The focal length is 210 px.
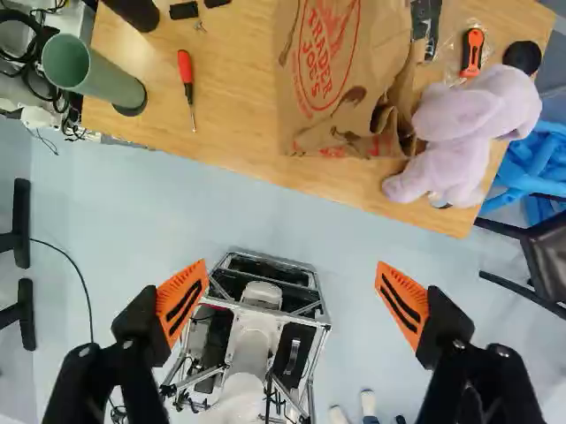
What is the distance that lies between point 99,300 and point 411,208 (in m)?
1.899

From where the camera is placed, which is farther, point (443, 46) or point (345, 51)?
point (443, 46)

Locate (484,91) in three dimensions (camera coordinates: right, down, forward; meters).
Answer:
(0.328, -0.219, 0.347)

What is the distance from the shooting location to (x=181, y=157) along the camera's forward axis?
1211mm

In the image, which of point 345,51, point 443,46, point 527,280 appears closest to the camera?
point 345,51

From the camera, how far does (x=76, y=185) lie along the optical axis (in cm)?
123.1

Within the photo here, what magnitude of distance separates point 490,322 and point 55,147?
10.028 feet

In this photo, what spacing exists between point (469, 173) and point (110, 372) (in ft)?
1.895

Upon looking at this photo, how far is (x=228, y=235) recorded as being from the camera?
131.9 centimetres

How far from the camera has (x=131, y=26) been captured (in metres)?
0.467

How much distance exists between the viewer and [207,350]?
92.2 centimetres

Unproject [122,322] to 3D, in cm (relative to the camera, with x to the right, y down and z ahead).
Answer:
(-8.7, 5.3, 10.7)

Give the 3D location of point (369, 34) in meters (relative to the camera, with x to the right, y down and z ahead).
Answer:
(0.091, -0.216, 0.241)

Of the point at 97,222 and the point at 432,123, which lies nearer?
the point at 432,123

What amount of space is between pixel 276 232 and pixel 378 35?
1143mm

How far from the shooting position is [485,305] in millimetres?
1454

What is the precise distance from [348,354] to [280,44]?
5.843 ft

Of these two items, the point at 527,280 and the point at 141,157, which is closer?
the point at 141,157

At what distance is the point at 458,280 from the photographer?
4.640 ft

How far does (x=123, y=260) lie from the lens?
4.385 feet

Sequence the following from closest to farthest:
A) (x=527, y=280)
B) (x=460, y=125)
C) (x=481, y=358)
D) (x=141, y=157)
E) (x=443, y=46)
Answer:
(x=481, y=358), (x=460, y=125), (x=443, y=46), (x=141, y=157), (x=527, y=280)

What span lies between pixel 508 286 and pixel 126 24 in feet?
6.520

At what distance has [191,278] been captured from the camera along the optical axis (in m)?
0.153
